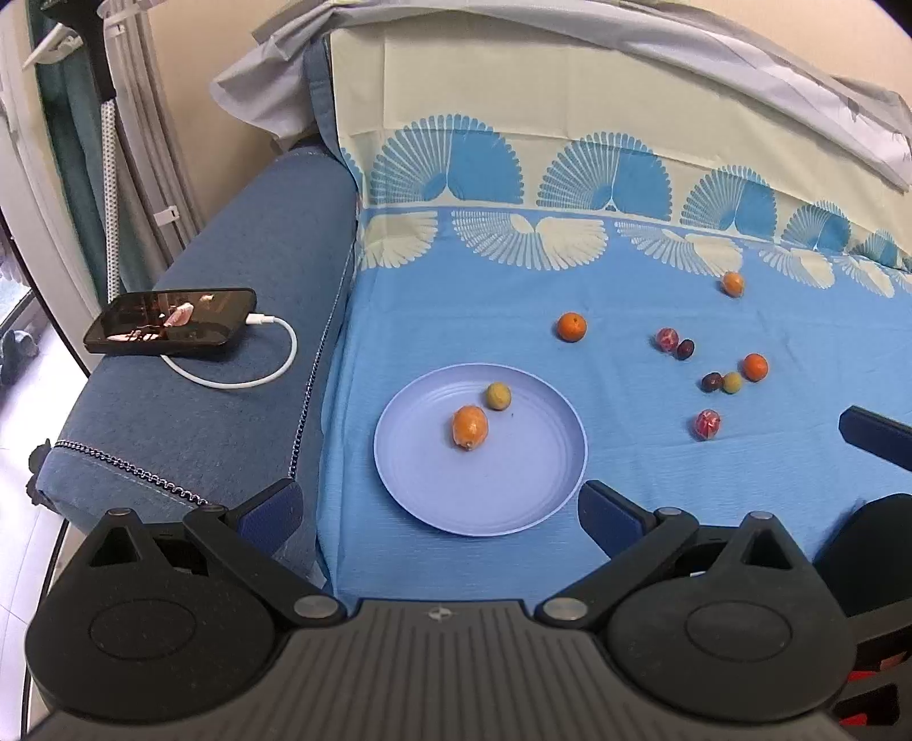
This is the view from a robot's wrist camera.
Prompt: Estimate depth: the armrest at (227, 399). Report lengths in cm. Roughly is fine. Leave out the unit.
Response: 29

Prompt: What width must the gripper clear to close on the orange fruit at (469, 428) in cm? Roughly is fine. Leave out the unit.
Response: 4

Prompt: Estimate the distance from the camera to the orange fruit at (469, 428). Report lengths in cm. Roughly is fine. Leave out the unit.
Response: 40

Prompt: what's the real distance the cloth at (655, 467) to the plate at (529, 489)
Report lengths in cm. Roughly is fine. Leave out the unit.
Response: 14

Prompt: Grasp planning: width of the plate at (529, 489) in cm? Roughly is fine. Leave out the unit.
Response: 20

